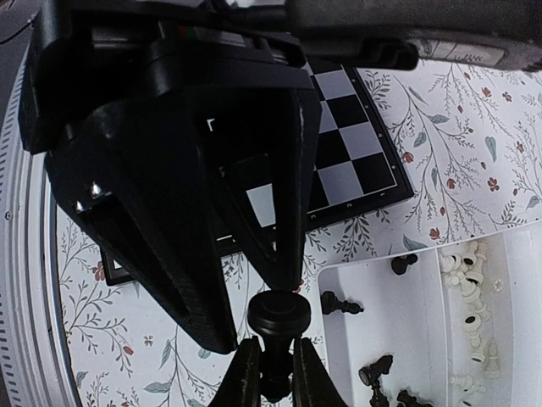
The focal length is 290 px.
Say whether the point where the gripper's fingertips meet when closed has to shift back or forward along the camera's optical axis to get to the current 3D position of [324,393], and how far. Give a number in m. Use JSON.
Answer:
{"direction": "back", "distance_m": 0.033}

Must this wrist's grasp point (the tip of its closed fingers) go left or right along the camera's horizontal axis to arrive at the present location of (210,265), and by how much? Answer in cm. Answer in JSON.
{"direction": "left", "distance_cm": 1.7}

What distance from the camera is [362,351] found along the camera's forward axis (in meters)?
0.214

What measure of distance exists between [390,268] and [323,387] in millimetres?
190

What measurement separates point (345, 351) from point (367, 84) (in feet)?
0.851

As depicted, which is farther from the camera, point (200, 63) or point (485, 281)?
point (485, 281)

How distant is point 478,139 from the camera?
0.261m

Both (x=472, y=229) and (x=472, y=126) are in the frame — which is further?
(x=472, y=126)

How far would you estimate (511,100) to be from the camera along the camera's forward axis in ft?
0.901

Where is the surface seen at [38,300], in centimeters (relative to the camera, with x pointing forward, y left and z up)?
(22.9, 25.4, -10.7)

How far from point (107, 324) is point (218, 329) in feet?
0.713

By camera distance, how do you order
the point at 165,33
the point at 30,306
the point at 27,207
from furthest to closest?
the point at 27,207 → the point at 30,306 → the point at 165,33

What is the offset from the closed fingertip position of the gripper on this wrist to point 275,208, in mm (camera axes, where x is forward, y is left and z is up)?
(15, 0, 50)

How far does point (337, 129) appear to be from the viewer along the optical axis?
0.247m

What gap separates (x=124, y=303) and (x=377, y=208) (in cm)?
24.1

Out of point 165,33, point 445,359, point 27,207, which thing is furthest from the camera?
point 27,207

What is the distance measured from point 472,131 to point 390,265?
185 millimetres

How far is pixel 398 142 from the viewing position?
261mm

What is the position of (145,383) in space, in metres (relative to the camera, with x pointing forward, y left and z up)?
(0.212, 0.117, -0.167)

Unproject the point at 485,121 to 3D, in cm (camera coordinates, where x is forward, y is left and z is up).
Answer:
(26.6, -25.0, 9.4)

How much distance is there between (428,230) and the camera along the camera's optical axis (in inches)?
9.45

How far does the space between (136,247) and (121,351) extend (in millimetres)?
205

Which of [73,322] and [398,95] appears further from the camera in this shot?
[398,95]

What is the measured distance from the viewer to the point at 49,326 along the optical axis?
0.738ft

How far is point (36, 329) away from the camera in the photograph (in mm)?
221

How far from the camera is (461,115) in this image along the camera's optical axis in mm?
268

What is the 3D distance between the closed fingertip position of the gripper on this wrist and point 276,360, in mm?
16
